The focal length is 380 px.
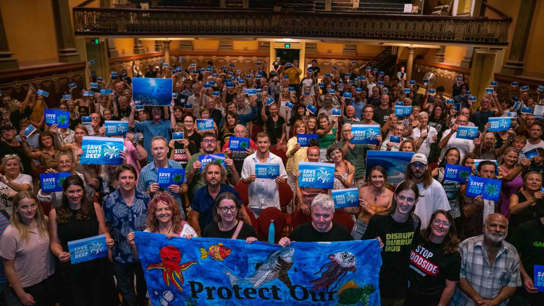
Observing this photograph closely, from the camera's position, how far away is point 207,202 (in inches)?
171

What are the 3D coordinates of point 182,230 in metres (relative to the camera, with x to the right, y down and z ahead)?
(-0.84, 0.73, 3.53)

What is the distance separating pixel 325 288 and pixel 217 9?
50.8 ft

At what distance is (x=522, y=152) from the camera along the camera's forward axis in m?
6.01

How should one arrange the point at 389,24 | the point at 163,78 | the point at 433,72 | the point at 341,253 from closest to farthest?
the point at 341,253
the point at 163,78
the point at 389,24
the point at 433,72

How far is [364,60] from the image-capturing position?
2386 cm

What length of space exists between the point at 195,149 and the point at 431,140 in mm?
4192

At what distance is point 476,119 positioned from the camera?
839cm

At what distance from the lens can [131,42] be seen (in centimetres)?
2075

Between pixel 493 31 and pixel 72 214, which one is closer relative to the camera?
pixel 72 214

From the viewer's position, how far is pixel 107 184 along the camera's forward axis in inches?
200

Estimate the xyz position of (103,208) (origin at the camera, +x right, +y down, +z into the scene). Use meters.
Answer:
(-1.73, 0.57, 3.87)

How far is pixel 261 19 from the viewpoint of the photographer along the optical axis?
16359mm

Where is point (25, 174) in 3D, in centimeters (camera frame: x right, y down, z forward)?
(-387, 33, 591)

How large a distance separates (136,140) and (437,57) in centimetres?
1707

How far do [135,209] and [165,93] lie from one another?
3.43 metres

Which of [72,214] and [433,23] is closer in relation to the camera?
[72,214]

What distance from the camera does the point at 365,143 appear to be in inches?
240

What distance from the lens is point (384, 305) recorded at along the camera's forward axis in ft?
11.8

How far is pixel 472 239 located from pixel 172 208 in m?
2.80

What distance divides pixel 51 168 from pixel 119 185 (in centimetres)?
186

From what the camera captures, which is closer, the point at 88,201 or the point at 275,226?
the point at 88,201

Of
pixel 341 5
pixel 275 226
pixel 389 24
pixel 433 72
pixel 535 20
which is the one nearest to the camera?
pixel 275 226
